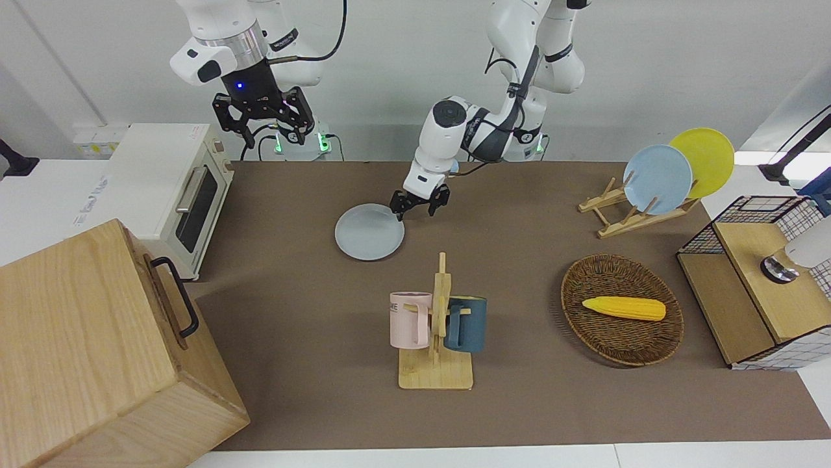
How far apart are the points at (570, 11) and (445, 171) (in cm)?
53.5
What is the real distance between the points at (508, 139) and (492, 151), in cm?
4.5
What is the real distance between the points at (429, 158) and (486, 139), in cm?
12.8
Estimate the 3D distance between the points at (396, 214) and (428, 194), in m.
0.178
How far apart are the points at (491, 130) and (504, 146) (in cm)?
4.4
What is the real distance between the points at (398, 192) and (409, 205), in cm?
4.7
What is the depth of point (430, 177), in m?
0.874
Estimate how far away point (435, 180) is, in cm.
87.5
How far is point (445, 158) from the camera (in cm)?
84.2
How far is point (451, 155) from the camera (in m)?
0.838
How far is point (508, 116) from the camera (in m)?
0.844
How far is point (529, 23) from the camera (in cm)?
80.2
